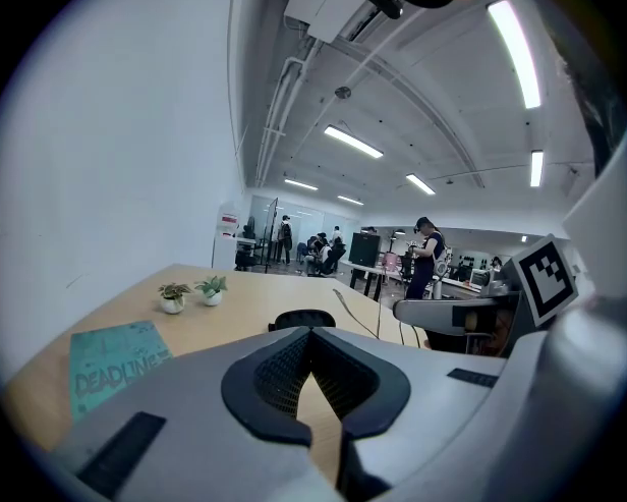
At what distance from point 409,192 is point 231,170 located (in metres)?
5.273

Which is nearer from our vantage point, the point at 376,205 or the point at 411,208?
the point at 411,208

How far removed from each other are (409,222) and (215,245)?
17.579 feet

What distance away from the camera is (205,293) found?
36.8cm

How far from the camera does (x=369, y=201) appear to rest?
5.388 metres

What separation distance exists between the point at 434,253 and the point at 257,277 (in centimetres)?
208.3

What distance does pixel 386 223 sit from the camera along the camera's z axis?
5028 millimetres

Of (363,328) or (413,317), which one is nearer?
(413,317)

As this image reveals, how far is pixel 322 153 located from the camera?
4016 millimetres

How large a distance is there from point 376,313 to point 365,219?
17.468 ft

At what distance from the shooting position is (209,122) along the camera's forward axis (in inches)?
30.80

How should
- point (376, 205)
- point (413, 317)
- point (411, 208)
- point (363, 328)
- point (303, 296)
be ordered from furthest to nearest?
point (376, 205) > point (411, 208) > point (303, 296) > point (363, 328) > point (413, 317)

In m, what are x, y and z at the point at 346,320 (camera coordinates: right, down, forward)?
(0.112, 0.234, 0.488)

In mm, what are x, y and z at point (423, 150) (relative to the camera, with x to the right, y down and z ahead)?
(2606, -2366, 2773)

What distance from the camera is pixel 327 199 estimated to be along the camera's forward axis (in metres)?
5.351

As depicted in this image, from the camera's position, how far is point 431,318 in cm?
12.2

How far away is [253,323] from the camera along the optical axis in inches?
14.65

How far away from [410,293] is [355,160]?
3.895 metres

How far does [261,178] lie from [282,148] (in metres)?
1.190

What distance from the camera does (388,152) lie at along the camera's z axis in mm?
3308

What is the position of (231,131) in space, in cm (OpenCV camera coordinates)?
(-97.9, -143.5, 143.1)

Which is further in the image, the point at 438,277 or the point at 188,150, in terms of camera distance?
the point at 438,277

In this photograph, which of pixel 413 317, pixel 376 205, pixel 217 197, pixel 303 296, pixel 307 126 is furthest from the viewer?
pixel 376 205
